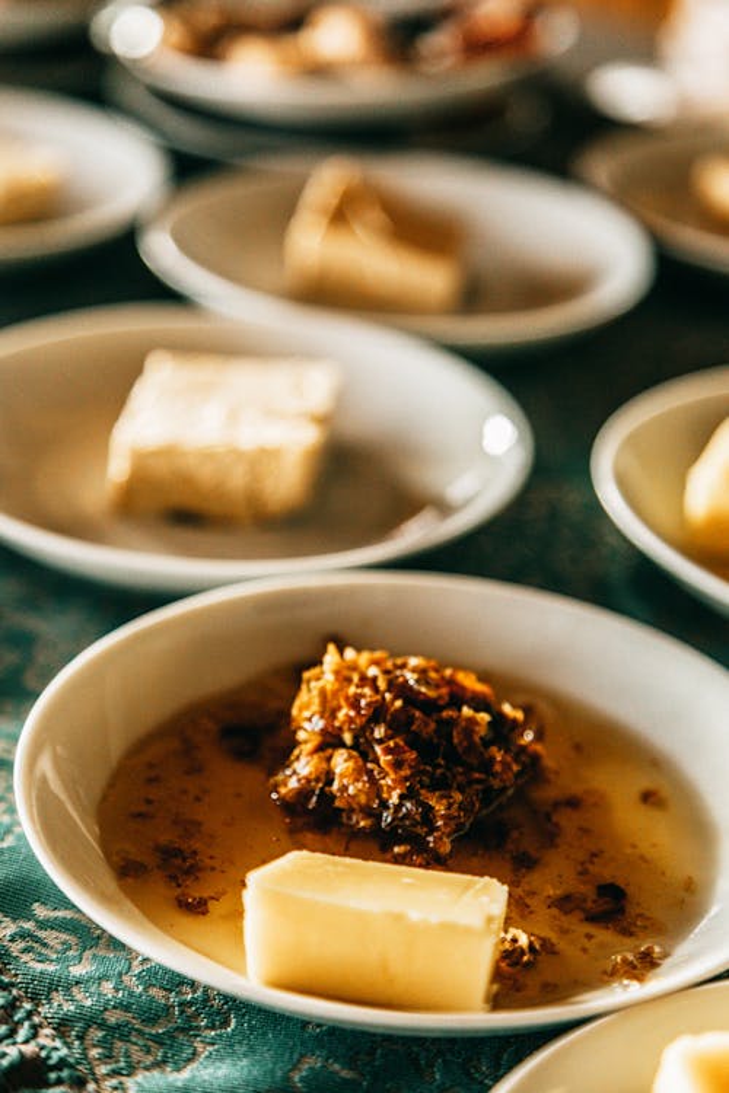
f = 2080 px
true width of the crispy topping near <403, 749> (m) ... 0.05
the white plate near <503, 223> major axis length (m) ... 0.16
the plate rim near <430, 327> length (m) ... 0.15
